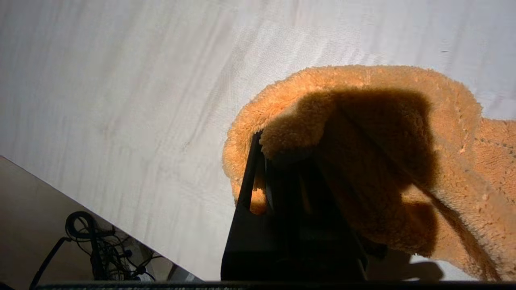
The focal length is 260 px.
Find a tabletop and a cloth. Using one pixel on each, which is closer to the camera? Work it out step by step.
Tabletop: pixel (121, 100), depth: about 21.8 cm
Cloth: pixel (443, 121), depth: about 13.1 cm
Depths: 13.1 < 21.8
Closer: cloth
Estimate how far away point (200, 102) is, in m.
0.198
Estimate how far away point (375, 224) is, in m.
0.140
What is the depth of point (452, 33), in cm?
15.1
